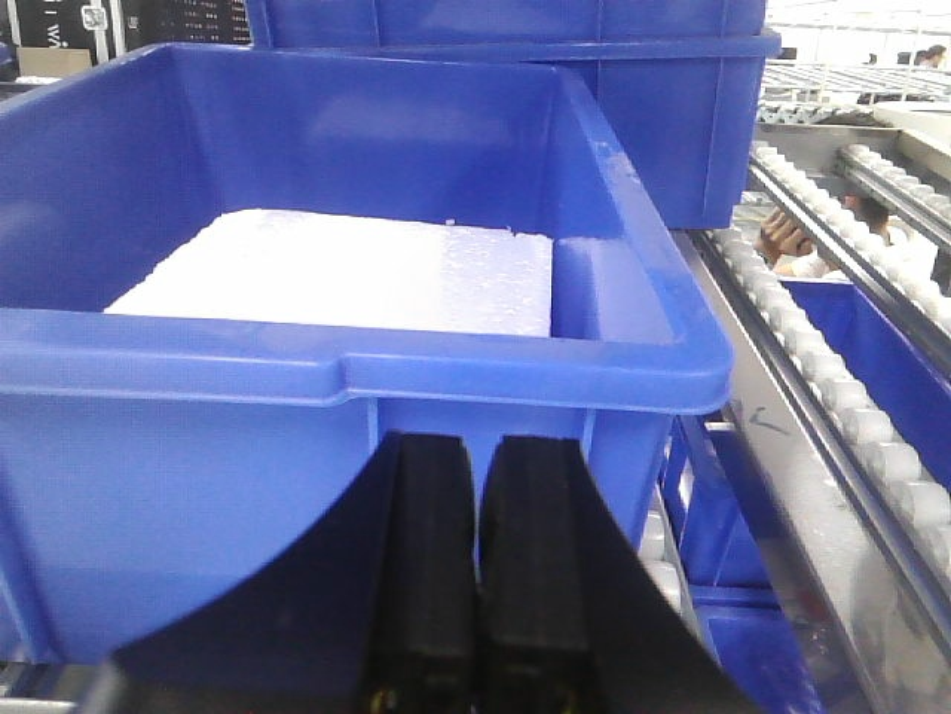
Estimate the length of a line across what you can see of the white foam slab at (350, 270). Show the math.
Physical size ≈ 24.2 cm
Opposite edges: (165, 260), (549, 282)
Size in the image = √((549 - 165)² + (282 - 260)²) = 385 px
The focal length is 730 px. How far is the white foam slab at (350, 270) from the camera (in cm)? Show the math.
Distance from the camera = focal length · physical size / size in the image = 730 · 24.2 / 385 = 45.9 cm
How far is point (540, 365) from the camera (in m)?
0.20
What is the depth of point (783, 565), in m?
0.35
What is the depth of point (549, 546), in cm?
8.8
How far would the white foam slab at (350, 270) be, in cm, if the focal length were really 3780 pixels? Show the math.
Distance from the camera = focal length · physical size / size in the image = 3780 · 24.2 / 385 = 237.6 cm
